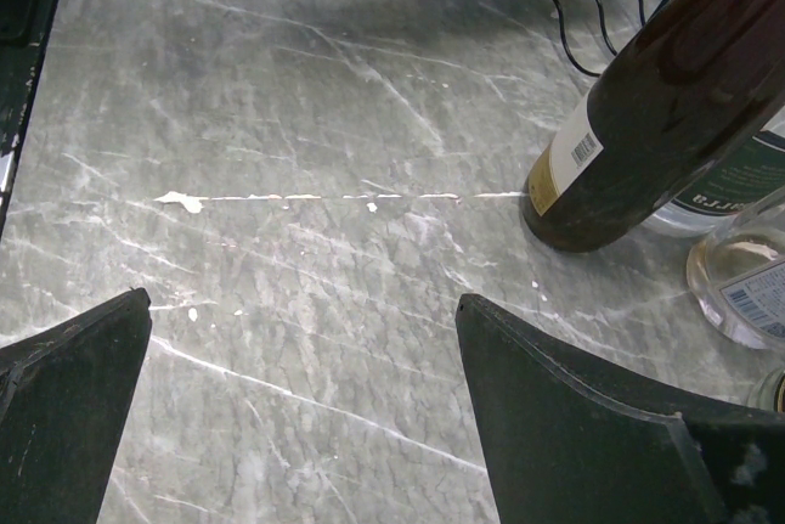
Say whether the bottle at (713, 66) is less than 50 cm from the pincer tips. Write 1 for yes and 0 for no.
1
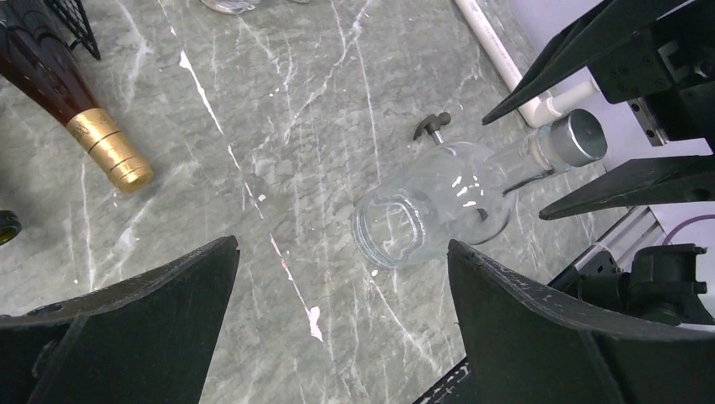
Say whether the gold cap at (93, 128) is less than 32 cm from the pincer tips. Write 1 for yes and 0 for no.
1
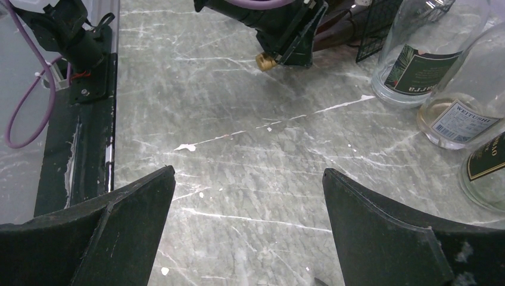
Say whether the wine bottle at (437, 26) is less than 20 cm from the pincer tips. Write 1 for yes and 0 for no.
0
